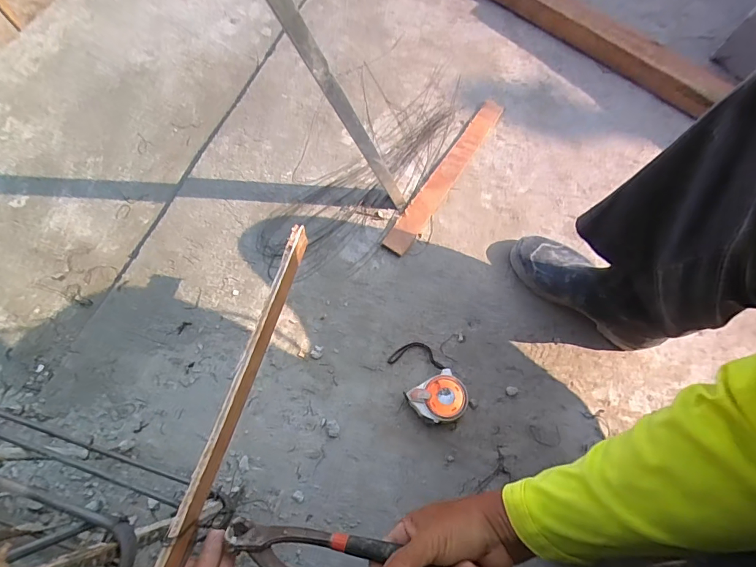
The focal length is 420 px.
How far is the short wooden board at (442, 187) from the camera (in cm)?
73.9
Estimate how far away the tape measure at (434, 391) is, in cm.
58.9
